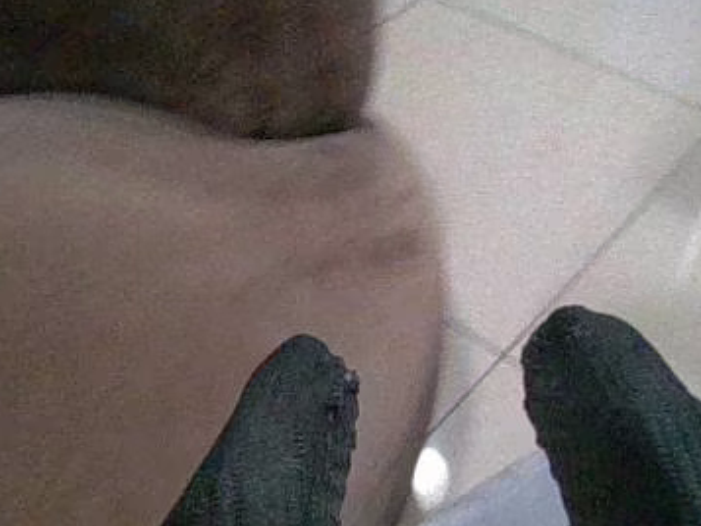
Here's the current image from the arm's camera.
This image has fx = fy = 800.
1. How far does point x=686, y=238 lie from the point of view of this shot? Roughly is fine. Write numbers in words.
forty inches
2. Roughly how far is point x=666, y=171 from point x=240, y=256 in the actual scene? Roughly is fine. Write numbers in words.
thirty-one inches
3. Which is closer to the camera if you compare point x=299, y=240 and point x=493, y=354?
point x=299, y=240
4. is point x=666, y=171 closer than 20 inches to the camera
(Y/N)
N
5. Going by depth from the camera, is point x=287, y=81 the nearer one relative to point x=161, y=322? (Y/N)
N
6. What depth would a depth sensor at the camera report for point x=240, y=256? Roughly is fine. Write numbers in words.
twenty inches
7. In three-dimensional space, how far apart are point x=287, y=81 and point x=686, y=238? Roughly is fine. Write numbers in words.
twenty-six inches
